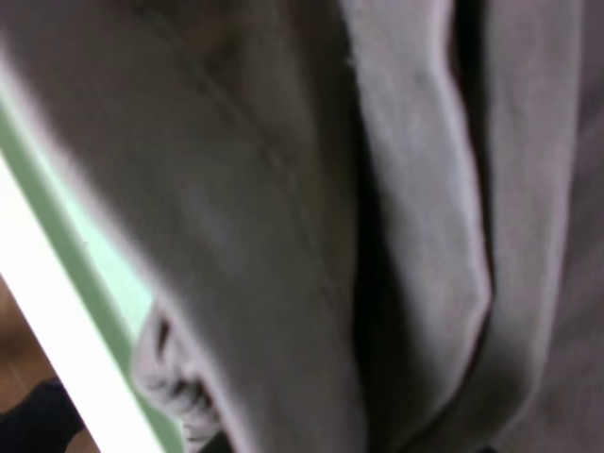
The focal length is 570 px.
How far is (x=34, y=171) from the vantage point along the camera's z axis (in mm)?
249

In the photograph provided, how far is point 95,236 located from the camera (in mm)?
252

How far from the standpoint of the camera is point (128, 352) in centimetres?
26.2

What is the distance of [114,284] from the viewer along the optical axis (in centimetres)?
25.6

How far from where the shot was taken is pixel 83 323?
0.262 m

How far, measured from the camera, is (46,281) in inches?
10.26

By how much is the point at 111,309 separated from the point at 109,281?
13mm

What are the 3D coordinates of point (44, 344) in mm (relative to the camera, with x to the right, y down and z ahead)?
(-119, 56, 269)

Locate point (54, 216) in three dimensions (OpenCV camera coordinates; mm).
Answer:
(-108, -3, 253)

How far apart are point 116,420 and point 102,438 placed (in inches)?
0.51

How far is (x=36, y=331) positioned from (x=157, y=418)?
6.9 cm

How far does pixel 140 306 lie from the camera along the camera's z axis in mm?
256

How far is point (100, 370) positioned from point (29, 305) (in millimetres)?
44

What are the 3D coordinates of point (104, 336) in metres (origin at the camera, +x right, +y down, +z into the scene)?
(-0.089, 0.051, 0.262)

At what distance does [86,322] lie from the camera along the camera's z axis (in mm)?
262

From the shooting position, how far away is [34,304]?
0.264 m

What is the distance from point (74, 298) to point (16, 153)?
2.67 inches
